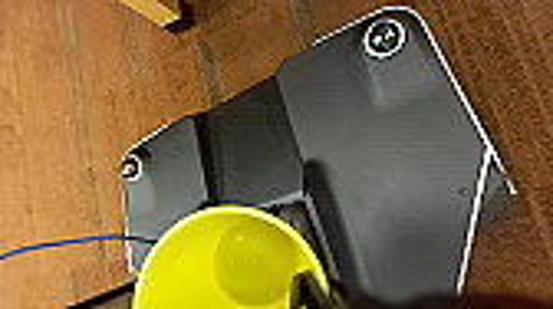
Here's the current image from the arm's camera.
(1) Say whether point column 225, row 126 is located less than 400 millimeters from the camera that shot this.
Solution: no
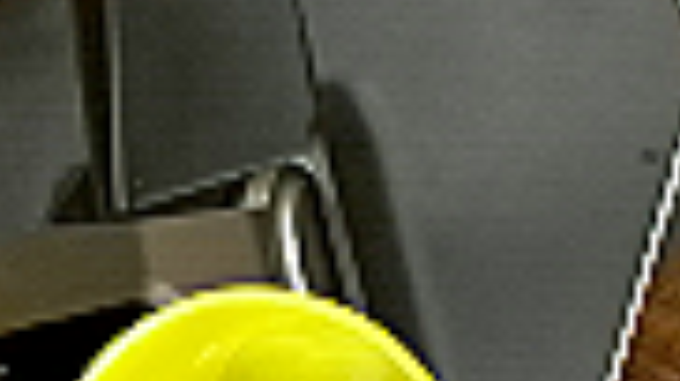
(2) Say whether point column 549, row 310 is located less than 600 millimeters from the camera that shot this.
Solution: yes
